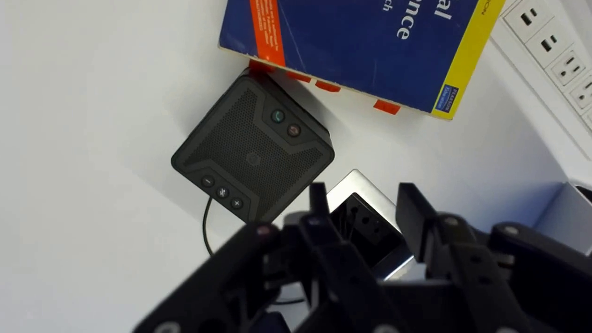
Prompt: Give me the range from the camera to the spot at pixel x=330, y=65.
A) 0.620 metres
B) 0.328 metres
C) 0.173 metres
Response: B) 0.328 metres

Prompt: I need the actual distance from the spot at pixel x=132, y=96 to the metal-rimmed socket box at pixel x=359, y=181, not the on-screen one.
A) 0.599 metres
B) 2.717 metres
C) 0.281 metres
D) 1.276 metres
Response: C) 0.281 metres

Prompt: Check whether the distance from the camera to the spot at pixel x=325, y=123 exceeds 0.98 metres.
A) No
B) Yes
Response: A) No

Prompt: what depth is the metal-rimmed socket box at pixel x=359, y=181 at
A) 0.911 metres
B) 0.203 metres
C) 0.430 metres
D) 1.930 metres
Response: C) 0.430 metres

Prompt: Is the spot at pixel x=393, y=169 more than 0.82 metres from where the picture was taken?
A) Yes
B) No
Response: B) No

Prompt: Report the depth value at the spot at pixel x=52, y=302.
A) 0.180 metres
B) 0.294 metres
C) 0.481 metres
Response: C) 0.481 metres

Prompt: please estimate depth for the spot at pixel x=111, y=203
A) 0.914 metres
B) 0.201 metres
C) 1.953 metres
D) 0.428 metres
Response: D) 0.428 metres

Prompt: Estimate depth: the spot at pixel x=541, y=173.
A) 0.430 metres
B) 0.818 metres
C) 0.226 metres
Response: A) 0.430 metres

